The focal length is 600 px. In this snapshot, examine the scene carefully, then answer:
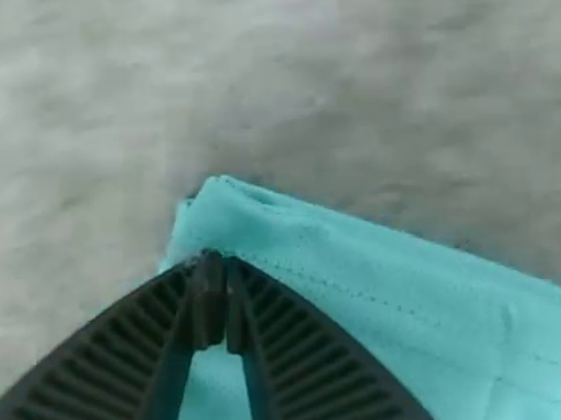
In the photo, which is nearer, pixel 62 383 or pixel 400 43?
pixel 62 383

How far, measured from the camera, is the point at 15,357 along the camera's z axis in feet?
0.41

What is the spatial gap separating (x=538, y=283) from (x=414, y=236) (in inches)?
1.12

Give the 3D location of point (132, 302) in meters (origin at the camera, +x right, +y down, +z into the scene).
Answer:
(-0.027, 0.017, 0.109)

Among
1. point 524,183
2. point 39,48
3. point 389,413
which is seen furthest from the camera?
point 524,183

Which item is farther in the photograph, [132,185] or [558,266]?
[558,266]

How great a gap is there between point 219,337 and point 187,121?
0.04 m

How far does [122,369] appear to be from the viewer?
95mm

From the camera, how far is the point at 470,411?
13.6 centimetres

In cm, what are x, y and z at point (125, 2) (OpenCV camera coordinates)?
(-2.9, -4.0, 11.2)

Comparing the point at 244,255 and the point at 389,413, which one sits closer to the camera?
the point at 389,413

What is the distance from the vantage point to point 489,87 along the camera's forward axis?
0.13 m

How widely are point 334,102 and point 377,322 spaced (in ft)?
0.15

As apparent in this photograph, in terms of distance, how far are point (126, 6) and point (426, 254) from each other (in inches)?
3.09

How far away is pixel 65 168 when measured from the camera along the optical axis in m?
0.12

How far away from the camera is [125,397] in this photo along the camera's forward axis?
0.297 ft

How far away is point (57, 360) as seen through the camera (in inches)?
3.75

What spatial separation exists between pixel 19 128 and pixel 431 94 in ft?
0.27

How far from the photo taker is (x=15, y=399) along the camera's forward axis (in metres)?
0.09

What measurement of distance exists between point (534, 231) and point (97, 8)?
10.5 centimetres

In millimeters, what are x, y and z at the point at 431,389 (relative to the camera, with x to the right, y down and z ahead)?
(32, 39, 134)

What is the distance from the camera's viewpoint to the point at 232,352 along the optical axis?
0.12m

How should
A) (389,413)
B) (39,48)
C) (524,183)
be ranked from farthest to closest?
(524,183) > (39,48) > (389,413)
